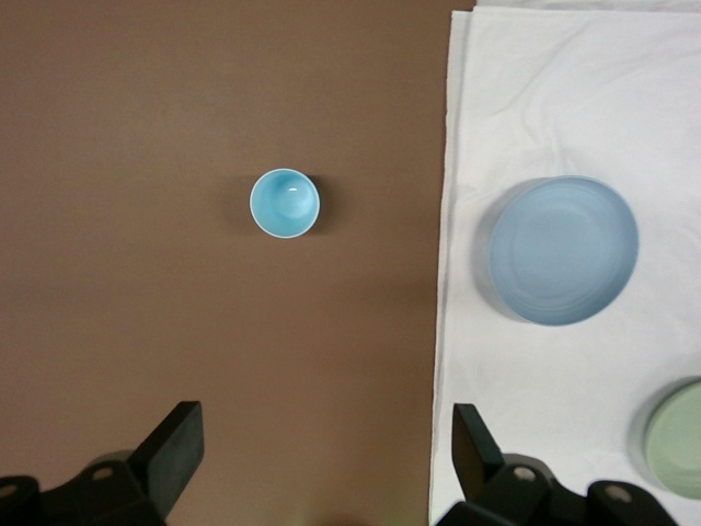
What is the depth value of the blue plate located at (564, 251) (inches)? 22.1 in
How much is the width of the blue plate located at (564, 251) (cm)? 20.0 cm
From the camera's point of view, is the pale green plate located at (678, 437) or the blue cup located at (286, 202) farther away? The pale green plate
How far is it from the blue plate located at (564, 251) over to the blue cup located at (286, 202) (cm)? 37.2 cm
